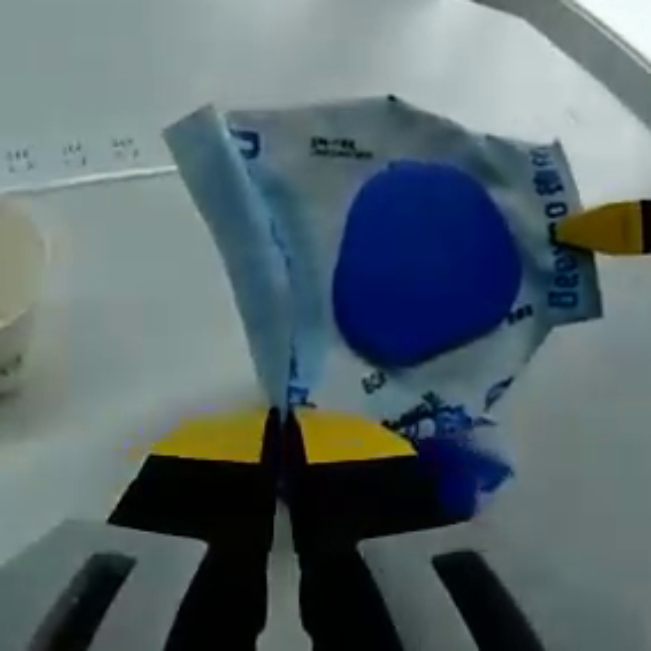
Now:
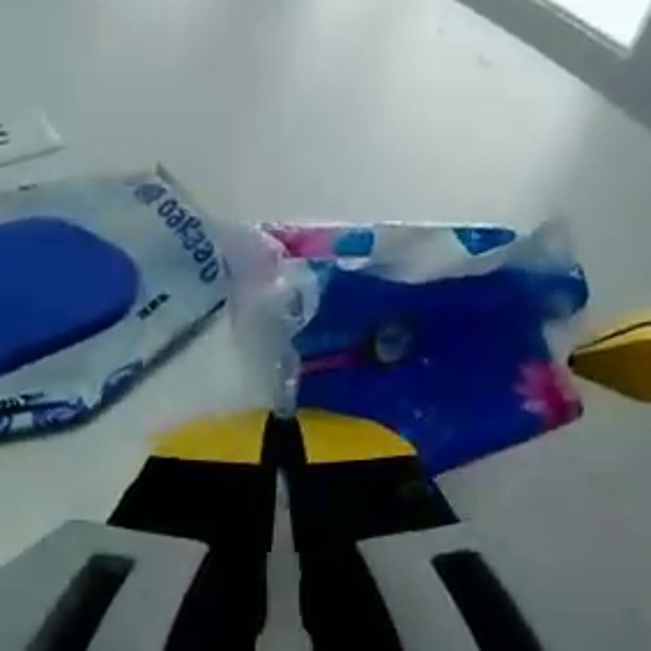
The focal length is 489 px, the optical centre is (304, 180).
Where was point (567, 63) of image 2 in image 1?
[650, 120]
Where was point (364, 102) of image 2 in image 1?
hidden
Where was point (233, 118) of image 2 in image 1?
hidden
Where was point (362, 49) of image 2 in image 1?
[476, 96]
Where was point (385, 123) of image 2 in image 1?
hidden
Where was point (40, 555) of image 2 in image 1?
on the gripper
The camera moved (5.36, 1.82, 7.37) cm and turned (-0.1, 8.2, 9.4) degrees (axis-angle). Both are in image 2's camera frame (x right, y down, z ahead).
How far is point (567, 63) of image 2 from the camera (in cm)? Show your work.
Match in image 1: (650, 120)
Lens distortion: too large to triangulate
Depth ≈ 190.7 cm
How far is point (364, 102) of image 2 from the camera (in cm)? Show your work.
Match in image 1: hidden, so can't triangulate
Depth ≈ 50.1 cm
